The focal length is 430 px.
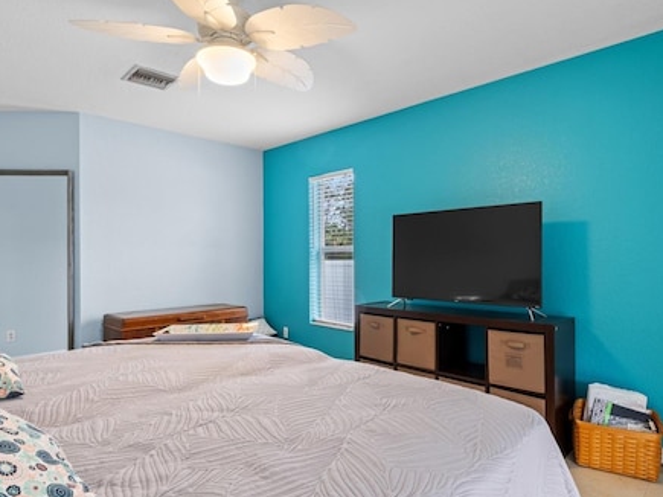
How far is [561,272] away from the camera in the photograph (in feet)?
9.34

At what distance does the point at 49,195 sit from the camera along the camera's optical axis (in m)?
4.02

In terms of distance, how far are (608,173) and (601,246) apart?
1.51 feet

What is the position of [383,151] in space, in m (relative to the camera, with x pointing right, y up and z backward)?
(0.48, 0.88, -3.99)

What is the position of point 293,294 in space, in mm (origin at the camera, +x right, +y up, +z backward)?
(-422, -535, -4885)

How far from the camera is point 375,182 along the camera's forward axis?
405 cm

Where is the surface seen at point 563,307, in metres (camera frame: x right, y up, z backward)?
(1.57, -0.40, -2.83)

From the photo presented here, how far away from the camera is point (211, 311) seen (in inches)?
168

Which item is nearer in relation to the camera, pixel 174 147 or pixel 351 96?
pixel 351 96

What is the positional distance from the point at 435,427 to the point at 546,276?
6.86 feet

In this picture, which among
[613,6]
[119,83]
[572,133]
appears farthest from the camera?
[119,83]

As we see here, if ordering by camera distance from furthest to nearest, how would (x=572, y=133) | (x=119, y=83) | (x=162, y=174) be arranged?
(x=162, y=174)
(x=119, y=83)
(x=572, y=133)

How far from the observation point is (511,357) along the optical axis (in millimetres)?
2614

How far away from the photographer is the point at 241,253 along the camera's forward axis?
515 centimetres

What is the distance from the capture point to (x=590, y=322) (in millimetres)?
2695

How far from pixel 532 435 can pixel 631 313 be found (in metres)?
1.74

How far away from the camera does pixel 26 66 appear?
3.07m

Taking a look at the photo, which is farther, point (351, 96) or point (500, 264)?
point (351, 96)

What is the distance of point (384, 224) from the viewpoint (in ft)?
13.0

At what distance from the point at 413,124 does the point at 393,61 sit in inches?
36.0

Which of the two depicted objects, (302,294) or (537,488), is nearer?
(537,488)

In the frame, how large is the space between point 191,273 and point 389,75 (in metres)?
2.92

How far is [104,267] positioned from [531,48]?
3.91 meters
